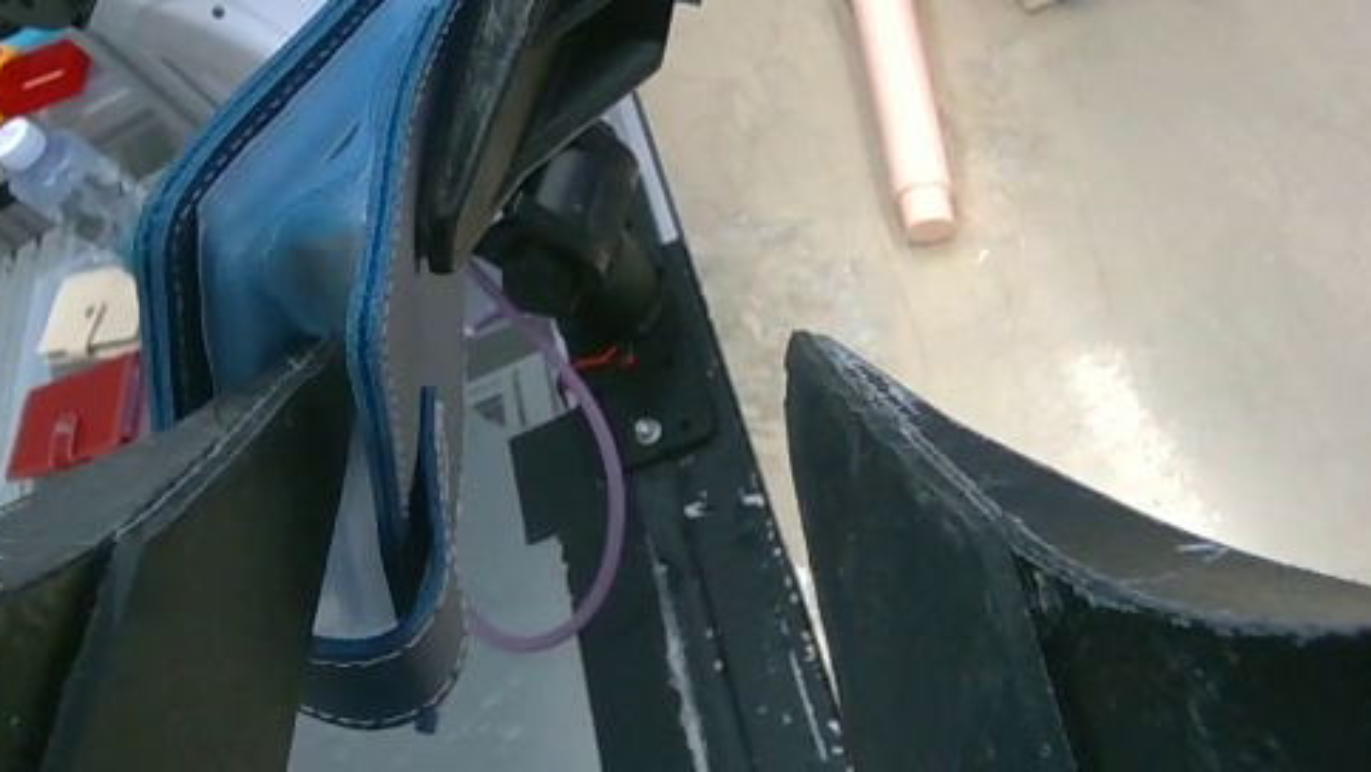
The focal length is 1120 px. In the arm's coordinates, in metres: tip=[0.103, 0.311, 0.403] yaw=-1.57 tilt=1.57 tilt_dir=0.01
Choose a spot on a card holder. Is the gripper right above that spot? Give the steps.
Card holder: at (288, 228)
Spot straight below the gripper: (559, 355)
Error right in the picture: about -0.011 m
Error up in the picture: about -0.004 m
Picture right, in the arm's axes = (cos(yaw), sin(yaw)) = (cos(-1.57), sin(-1.57)) = (0.001, -1.000)
Picture up, in the arm's axes = (-sin(yaw), cos(yaw)) = (1.000, 0.001)
Move = error right * picture right + error up * picture up = -0.011 * (0.001, -1.000) + (-0.004) * (1.000, 0.001) = (-0.004, 0.011) m
New position = tip + move = (0.103, 0.311) + (-0.004, 0.011) = (0.099, 0.322) m
Length of the move = sqrt((-0.004)^2 + 0.011^2) = 0.012 m
Lined up (within 0.02 m)? 0.012 < 0.02, so yes
